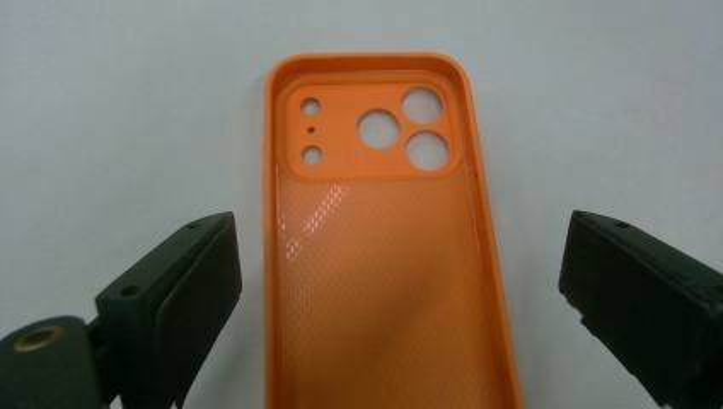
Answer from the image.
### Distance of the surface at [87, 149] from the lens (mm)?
132

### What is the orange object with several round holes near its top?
It is a phone case.

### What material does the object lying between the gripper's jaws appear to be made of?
Plastic or a rubber-like material

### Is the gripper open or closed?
The gripper is open.

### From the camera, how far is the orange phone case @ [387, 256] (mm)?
128

